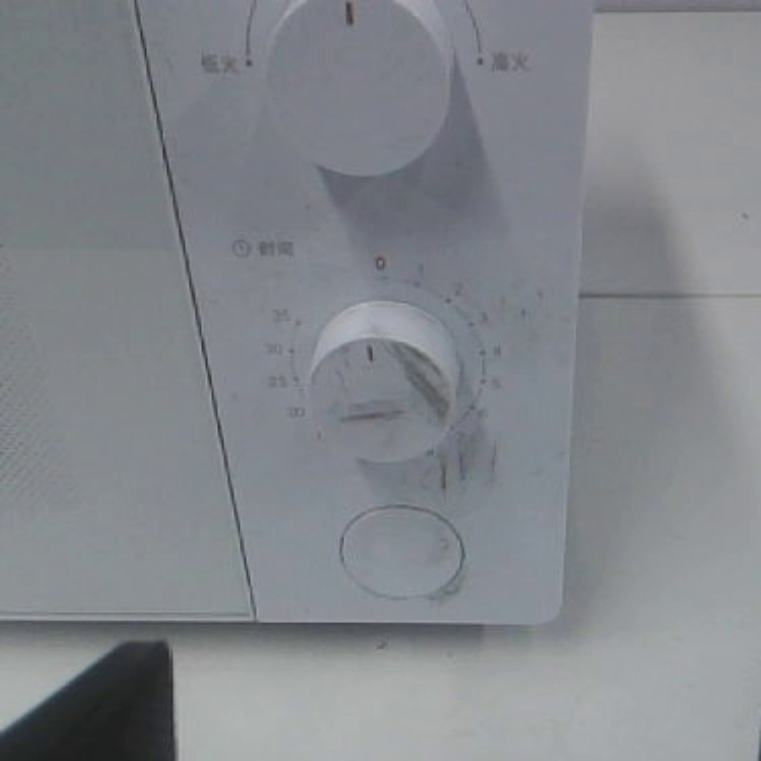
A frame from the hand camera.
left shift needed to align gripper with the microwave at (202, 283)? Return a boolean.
True
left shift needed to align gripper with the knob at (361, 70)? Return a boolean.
True
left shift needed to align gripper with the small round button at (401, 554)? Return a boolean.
True
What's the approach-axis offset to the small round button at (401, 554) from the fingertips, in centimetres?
About 16.1cm
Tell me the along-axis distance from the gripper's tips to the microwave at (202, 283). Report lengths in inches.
About 5.6in
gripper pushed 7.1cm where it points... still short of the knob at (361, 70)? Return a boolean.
True
